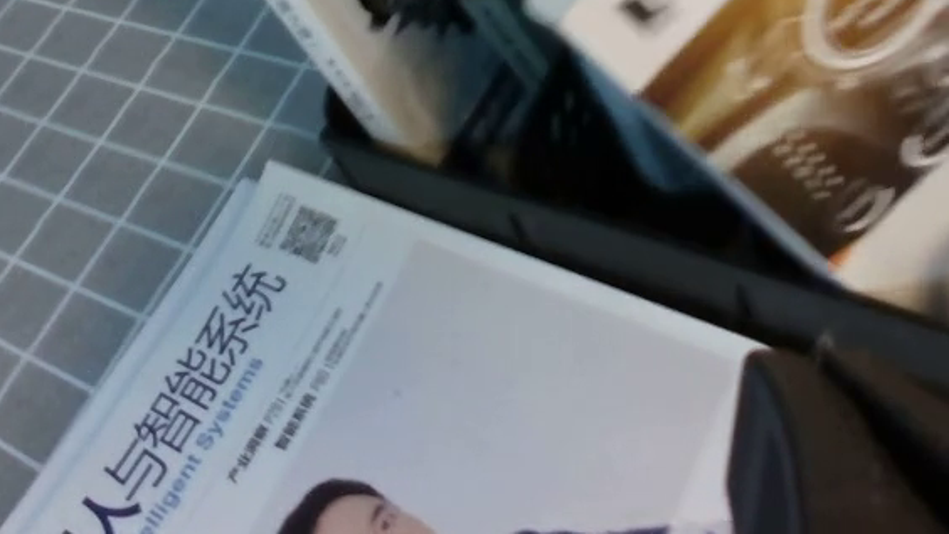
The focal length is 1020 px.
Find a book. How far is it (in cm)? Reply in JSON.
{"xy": [364, 364], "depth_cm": 39.0}
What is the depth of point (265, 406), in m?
0.394
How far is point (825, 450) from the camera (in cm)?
9.2
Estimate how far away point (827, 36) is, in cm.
25.3
